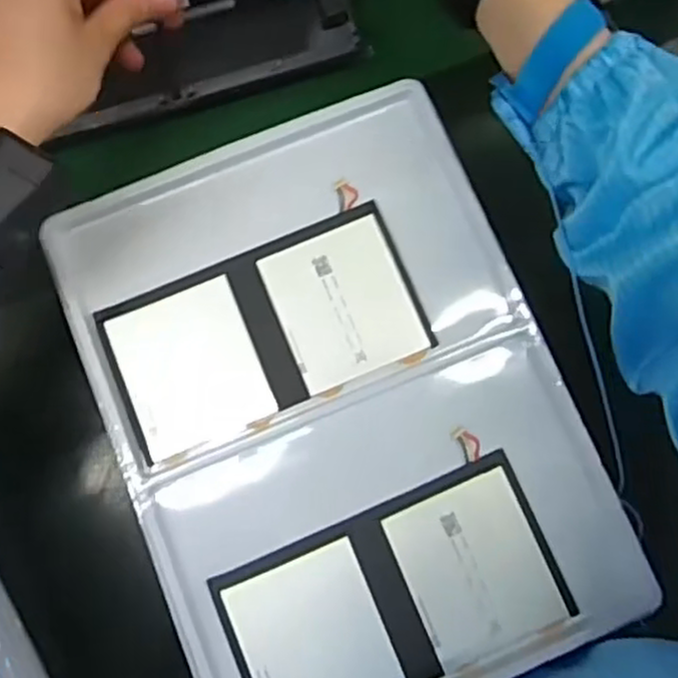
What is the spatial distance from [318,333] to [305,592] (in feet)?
0.560

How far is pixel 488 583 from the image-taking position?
40.5 cm

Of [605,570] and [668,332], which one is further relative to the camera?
[605,570]

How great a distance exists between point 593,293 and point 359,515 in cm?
17.3

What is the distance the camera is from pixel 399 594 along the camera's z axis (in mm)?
403

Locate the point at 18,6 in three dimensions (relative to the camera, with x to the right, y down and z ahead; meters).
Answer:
(-0.147, -0.152, 0.316)

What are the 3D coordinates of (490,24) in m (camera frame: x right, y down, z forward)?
(0.075, -0.157, 0.356)

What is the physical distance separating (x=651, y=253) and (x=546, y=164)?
6.7 cm

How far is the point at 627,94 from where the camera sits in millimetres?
321

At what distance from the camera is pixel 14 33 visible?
31.7 centimetres

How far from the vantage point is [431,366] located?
41.7 centimetres

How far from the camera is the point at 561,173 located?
360 mm

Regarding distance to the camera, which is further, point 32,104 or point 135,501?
point 135,501

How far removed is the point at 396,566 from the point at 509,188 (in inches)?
9.19

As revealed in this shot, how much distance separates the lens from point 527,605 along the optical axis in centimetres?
40.5

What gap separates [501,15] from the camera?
342 mm

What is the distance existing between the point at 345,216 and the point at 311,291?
4.8 centimetres

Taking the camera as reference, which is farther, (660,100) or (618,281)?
(618,281)

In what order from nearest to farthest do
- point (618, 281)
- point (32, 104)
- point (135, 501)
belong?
point (32, 104) < point (618, 281) < point (135, 501)

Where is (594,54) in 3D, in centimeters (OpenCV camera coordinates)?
(11.6, -13.0, 32.9)

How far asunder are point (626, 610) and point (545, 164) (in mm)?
231

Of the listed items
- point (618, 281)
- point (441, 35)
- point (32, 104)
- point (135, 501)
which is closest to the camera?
point (32, 104)

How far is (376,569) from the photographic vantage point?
1.320 ft
